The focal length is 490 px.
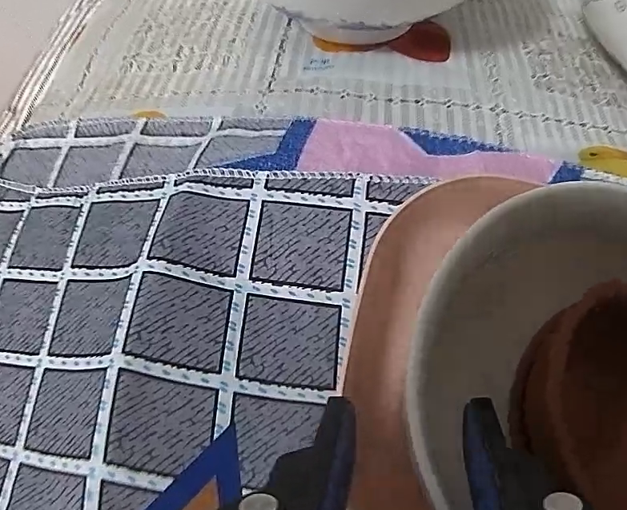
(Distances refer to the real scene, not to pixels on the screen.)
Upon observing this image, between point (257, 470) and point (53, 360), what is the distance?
3.63 inches

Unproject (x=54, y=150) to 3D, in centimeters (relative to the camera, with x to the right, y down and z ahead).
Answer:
(-14.3, -5.7, 23.8)

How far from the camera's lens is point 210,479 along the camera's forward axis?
0.500 feet

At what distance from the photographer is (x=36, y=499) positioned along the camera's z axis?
13.9 centimetres

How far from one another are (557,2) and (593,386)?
324 millimetres

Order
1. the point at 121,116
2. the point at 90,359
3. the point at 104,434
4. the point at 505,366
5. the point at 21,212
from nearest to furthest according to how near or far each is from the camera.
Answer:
1. the point at 505,366
2. the point at 104,434
3. the point at 90,359
4. the point at 21,212
5. the point at 121,116

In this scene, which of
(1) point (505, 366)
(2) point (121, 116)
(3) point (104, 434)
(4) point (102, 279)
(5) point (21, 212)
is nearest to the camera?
(1) point (505, 366)

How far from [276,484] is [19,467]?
129 mm

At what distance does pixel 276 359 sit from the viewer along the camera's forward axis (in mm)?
178

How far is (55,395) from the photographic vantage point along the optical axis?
0.164 m

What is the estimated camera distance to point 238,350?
17.8cm

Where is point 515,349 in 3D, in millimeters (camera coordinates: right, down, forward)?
(48, 23, 111)

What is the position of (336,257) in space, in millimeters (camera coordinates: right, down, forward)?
(9, 1, 193)

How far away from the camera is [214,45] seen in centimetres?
27.5

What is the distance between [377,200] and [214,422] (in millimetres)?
107

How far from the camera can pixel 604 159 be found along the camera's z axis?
0.217 m

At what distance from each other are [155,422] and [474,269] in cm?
11.6

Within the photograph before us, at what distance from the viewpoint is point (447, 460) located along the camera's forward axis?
9.9cm

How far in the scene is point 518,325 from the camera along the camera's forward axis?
0.112 m

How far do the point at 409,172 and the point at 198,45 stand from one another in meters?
0.161

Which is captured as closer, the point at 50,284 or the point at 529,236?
the point at 529,236

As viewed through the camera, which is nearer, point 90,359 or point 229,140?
point 90,359

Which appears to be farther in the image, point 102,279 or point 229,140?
point 229,140
